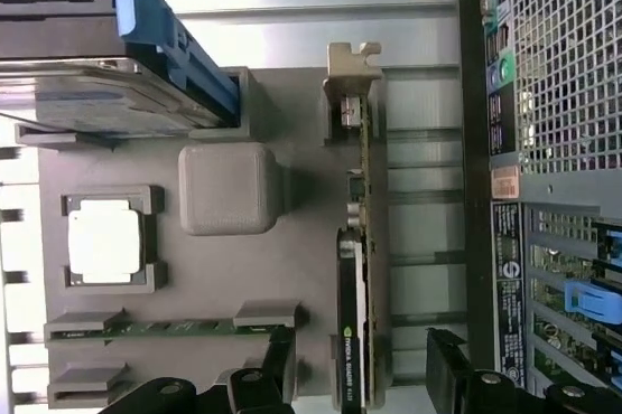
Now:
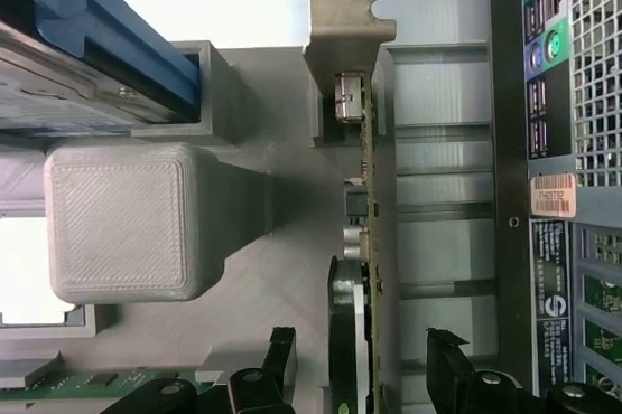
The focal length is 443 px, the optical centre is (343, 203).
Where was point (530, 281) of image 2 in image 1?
[491, 250]
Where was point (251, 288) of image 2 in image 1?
[274, 256]
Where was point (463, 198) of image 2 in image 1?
[440, 186]
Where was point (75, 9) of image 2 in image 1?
[185, 61]
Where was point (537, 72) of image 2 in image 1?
[495, 88]
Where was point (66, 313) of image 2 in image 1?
[132, 274]
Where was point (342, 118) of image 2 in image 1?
[346, 125]
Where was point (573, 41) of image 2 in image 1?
[516, 68]
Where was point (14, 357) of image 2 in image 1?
[88, 310]
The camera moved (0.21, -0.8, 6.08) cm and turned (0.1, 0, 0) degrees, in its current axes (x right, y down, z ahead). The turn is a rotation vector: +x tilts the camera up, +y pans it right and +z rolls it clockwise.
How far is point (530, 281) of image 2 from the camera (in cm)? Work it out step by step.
Same point in image 1: (491, 250)
Lens distortion: small
Corrected for the turn = (491, 250) rotated by (-0.1, 0, 0) degrees = (491, 251)
Parallax in x = 491 - 530 = -39 px
Pixels from centre = 491 - 343 = 148 px
Depth = (focal length * move right - pixels from centre * move ahead) / parallax = (443 * 0.21 - 148 * 6.08) / (-39) = (93.03 - 899.84) / (-39) = -806.81 / (-39) = 20.7 cm
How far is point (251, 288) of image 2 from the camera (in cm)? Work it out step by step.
Same point in image 1: (274, 256)
Lens distortion: small
Corrected for the turn = (274, 256) rotated by (-0.1, 0, 0) degrees = (274, 257)
Parallax in y = 257 - 288 = -31 px
Pixels from centre = 257 - 203 = 54 px
Depth = (focal length * move down - pixels from centre * move ahead) / parallax = (443 * (-0.8) - 54 * 6.08) / (-31) = (-354.4 - 328.32) / (-31) = -682.72 / (-31) = 22.0 cm
